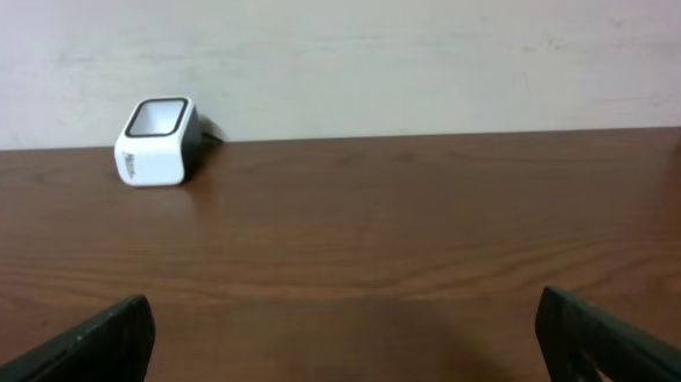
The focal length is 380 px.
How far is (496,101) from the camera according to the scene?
0.57 metres

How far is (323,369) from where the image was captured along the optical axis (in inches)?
10.43

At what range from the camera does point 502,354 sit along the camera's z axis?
0.27 m

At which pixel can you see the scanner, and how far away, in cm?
(154, 143), 47.3 cm

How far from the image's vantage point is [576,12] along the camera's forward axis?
508 mm

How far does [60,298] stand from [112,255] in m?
0.06

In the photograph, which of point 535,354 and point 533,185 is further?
point 533,185

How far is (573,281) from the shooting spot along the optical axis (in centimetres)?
32.5

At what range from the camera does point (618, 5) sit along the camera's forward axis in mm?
503

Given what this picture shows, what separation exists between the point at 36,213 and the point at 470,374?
0.51 meters

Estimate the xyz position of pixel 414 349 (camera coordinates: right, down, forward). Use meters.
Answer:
(0.054, 0.116, 0.276)

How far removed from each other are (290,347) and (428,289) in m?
0.12

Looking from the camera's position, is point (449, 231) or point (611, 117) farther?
point (611, 117)

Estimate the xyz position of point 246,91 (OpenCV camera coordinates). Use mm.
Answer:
(-144, -153, 578)

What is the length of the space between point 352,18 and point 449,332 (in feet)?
1.39

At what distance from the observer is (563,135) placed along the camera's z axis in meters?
0.58

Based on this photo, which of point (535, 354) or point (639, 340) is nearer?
point (639, 340)

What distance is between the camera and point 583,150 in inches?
21.07
